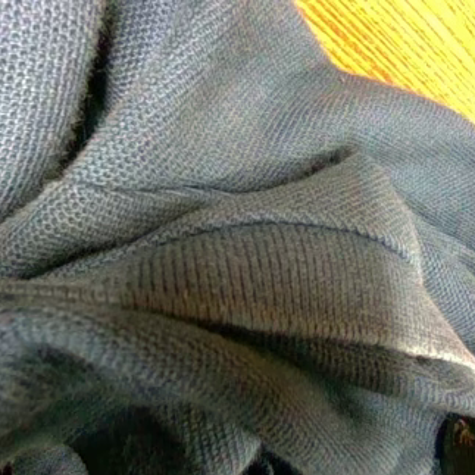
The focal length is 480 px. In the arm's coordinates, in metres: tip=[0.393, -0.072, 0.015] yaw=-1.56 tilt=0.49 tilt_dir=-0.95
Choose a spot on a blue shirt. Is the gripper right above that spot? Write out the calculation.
Blue shirt: at (196, 265)
Spot straight below the gripper: (177, 377)
Gap right in the image: about -0.009 m (measured in the arm's xy plane; from this camera angle, the point appears right of the landing spot)
Gap up in the image: about 0.036 m
Image right, in the arm's axes = (cos(yaw), sin(yaw)) = (cos(-1.56), sin(-1.56)) = (0.011, -1.000)
Image up, in the arm's axes = (-sin(yaw), cos(yaw)) = (1.000, 0.011)
Move = gap right * image right + gap up * image up = -0.009 * (0.011, -1.000) + 0.036 * (1.000, 0.011) = (0.036, 0.009) m
New position = tip + move = (0.393, -0.072) + (0.036, 0.009) = (0.429, -0.063) m
Distance to move = sqrt(0.036^2 + 0.009^2) = 0.037 m
Lined up (within 0.02 m)? 0.037 >= 0.02, so no
